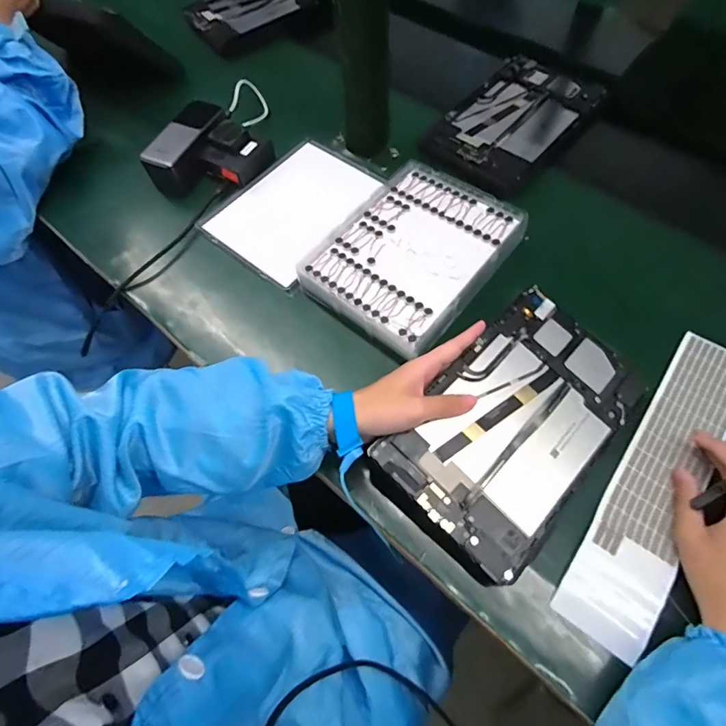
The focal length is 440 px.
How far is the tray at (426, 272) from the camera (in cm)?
49.4
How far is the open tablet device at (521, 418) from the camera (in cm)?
39.0
